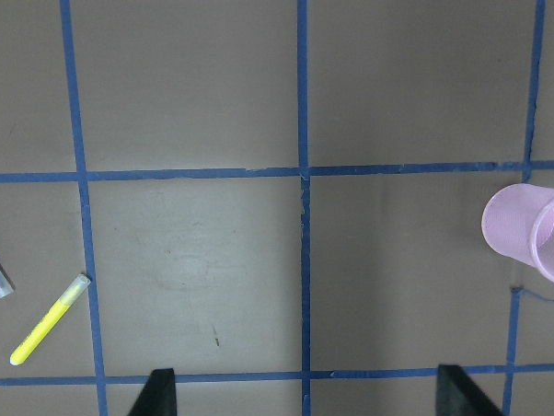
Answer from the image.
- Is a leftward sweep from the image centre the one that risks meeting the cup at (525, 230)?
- no
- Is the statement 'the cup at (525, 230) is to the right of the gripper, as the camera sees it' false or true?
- true
